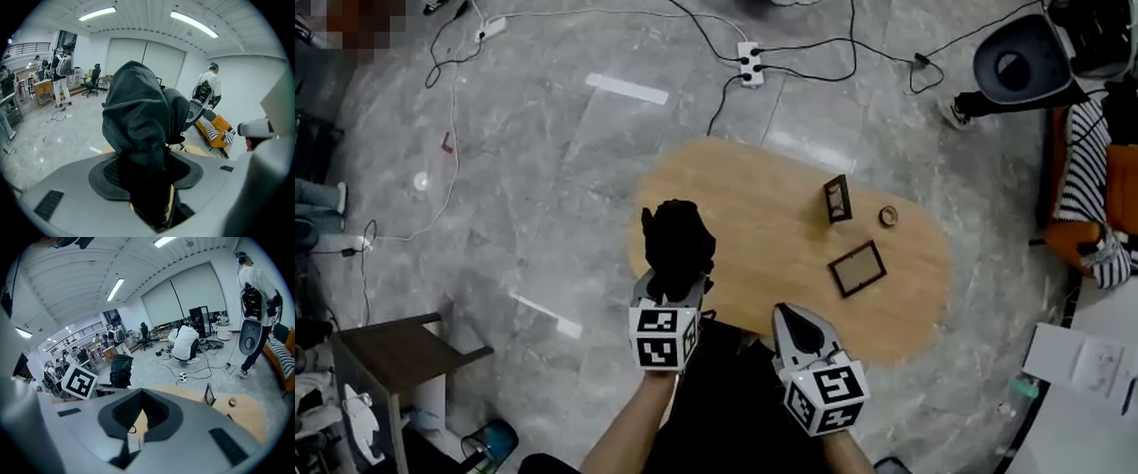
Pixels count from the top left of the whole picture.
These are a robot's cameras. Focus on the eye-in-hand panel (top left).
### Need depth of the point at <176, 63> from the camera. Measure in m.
approximately 2.499m

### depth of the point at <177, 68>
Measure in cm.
approximately 260.4cm

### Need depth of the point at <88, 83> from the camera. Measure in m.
approximately 1.813m

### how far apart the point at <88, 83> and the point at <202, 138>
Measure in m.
approximately 3.903m

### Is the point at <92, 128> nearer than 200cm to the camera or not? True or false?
true

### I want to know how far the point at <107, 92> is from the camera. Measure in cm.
approximately 272.3cm

